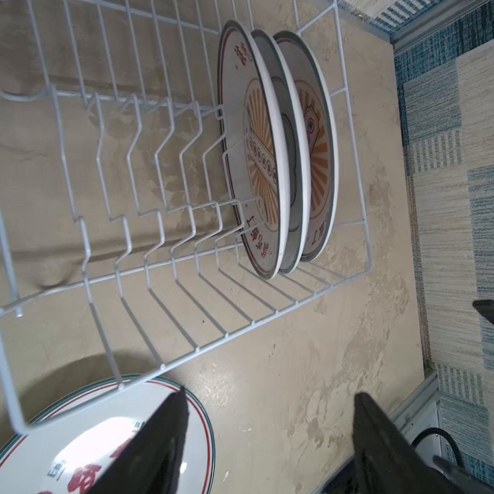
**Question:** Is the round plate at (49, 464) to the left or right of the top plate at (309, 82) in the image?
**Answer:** left

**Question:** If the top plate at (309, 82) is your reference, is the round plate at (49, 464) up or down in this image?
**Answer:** down

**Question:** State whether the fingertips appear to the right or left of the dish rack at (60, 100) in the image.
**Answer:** right

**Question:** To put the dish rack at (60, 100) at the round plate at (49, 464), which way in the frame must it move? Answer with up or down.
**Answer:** down

